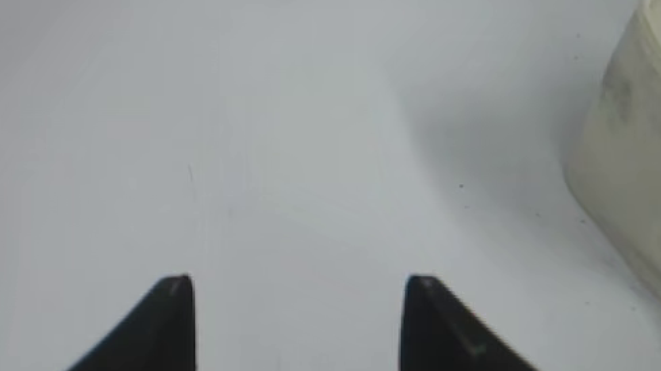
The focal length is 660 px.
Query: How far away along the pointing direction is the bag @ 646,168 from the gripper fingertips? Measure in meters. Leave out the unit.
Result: 0.242
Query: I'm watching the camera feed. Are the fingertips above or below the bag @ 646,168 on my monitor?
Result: below
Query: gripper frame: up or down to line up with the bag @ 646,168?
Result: down
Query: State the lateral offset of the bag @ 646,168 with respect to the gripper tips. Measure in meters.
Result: right 0.197
